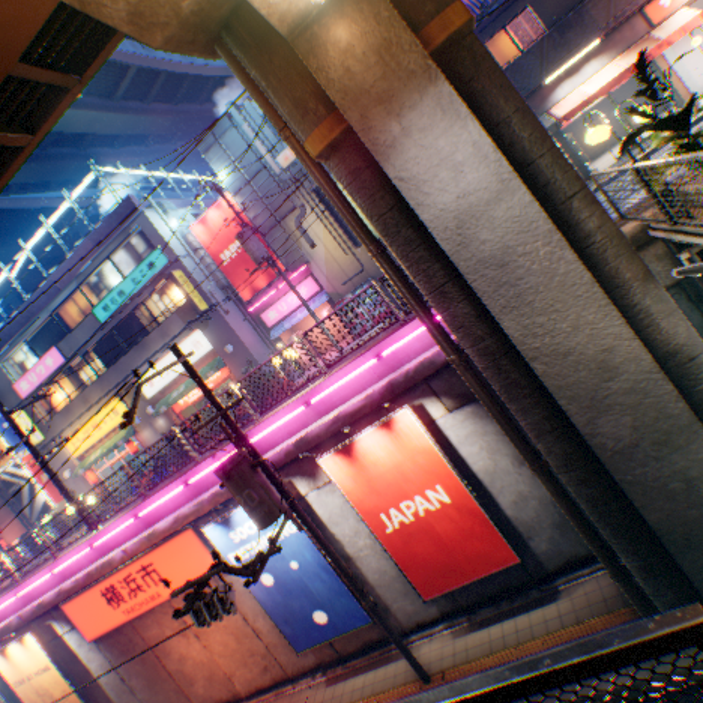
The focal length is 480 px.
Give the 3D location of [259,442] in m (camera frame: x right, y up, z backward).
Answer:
(-2.60, -2.45, -13.28)

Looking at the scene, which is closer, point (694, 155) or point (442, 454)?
point (694, 155)

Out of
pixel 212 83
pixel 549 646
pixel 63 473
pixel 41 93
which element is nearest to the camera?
pixel 41 93

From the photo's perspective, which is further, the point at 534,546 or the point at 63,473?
the point at 63,473

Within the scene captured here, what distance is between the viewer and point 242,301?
25752 mm

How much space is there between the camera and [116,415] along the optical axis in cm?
2728

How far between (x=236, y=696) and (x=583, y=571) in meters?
11.4

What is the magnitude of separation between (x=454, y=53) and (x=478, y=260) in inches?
128

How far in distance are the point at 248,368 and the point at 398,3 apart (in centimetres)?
1944

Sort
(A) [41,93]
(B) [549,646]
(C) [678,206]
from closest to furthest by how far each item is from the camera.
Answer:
(C) [678,206] → (A) [41,93] → (B) [549,646]

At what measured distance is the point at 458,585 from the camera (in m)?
12.2

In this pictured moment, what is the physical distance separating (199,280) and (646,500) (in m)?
20.8

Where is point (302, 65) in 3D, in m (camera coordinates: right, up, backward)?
(-0.84, 4.84, -7.73)

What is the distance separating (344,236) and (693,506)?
18.1m

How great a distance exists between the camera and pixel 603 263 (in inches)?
312

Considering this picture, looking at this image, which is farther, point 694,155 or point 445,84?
point 445,84

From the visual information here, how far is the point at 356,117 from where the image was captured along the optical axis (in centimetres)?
754

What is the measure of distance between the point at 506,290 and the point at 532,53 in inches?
560

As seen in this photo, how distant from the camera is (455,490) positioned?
37.5 feet

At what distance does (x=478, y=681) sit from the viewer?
1914 mm

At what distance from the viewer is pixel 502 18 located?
60.0 feet

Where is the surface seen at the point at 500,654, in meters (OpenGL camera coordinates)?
(3.26, -6.69, -11.62)

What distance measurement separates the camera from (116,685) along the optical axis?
16.9 meters
